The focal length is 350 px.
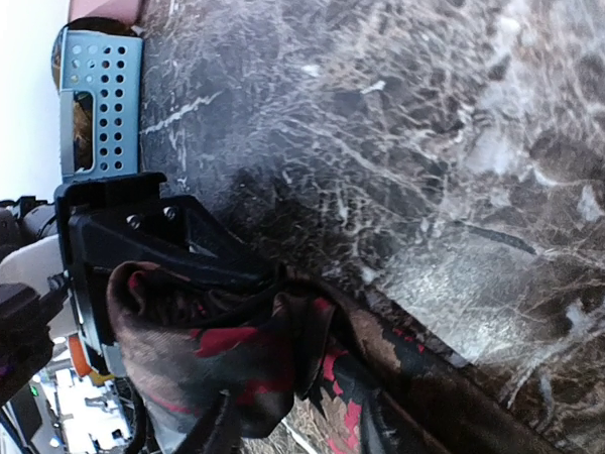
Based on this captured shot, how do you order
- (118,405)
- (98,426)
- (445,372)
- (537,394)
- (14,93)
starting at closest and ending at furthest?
(537,394) → (445,372) → (14,93) → (98,426) → (118,405)

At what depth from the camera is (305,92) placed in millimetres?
115

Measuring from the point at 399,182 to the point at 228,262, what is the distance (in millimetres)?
65

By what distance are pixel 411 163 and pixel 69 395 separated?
448.6 centimetres

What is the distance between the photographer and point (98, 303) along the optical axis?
0.438ft

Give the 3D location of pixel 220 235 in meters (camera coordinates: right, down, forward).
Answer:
(-0.034, 0.003, 0.139)

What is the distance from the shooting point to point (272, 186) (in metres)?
0.137

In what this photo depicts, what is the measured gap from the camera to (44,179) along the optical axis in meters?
0.588

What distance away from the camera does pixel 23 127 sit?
0.523 meters

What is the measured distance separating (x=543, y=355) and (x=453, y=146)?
0.174ft

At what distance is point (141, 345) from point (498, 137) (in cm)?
11.0

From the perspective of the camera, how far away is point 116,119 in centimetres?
30.2

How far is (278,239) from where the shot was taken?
0.454 ft

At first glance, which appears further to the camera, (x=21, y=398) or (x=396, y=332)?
(x=21, y=398)

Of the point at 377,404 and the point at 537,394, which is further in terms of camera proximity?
the point at 377,404

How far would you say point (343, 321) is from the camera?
111mm

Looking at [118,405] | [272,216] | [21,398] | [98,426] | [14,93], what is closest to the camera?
[272,216]

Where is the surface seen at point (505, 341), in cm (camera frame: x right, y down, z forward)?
(4.8, 2.7, 6.9)

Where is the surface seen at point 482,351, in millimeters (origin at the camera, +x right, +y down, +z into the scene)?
(45, 31, 74)

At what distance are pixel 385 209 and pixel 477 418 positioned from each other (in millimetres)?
64

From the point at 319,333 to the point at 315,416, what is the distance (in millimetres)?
51

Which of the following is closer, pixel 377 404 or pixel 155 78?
pixel 377 404

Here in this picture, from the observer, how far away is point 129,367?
9.7 cm
